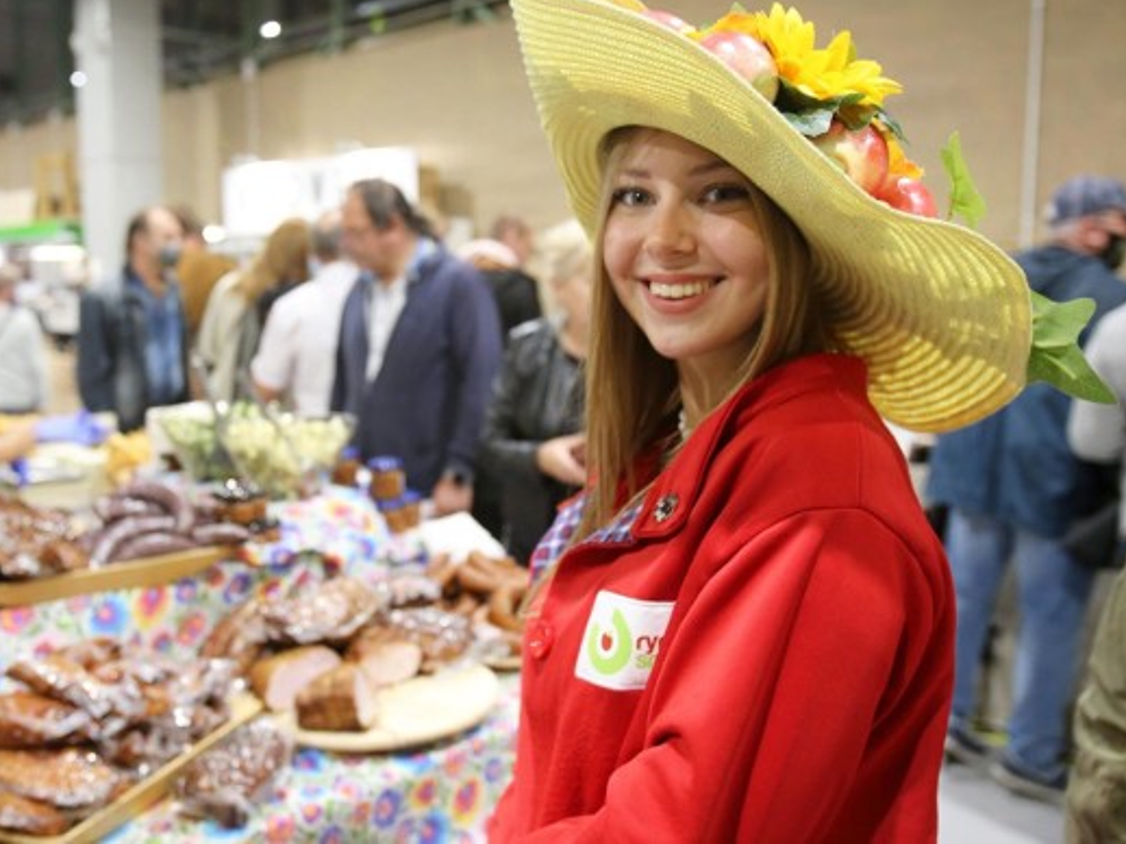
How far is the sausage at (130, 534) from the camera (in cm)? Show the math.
Opposite edges: (89, 563), (173, 519)
True span ≈ 19.3 cm
Span in the image = sqrt((173 - 89)^2 + (563 - 519)^2) = 95 px
Focal length ≈ 1060 px
Depth = focal length * true span / span in the image = 1060 * 19.3 / 95 = 215.3 cm
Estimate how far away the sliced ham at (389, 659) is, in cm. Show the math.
Opposite edges: (348, 656), (422, 656)
True span ≈ 13.4 cm
Span in the image = 422 - 348 = 74 px
Depth = focal length * true span / span in the image = 1060 * 13.4 / 74 = 191.9 cm
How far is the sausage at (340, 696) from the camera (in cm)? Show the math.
Opposite edges: (294, 700), (376, 700)
True span ≈ 13.6 cm
Span in the image = 376 - 294 = 82 px
Depth = focal length * true span / span in the image = 1060 * 13.6 / 82 = 175.8 cm
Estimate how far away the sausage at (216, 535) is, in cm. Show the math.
Opposite edges: (189, 534), (250, 534)
True span ≈ 12.6 cm
Span in the image = 250 - 189 = 61 px
Depth = focal length * true span / span in the image = 1060 * 12.6 / 61 = 219.0 cm
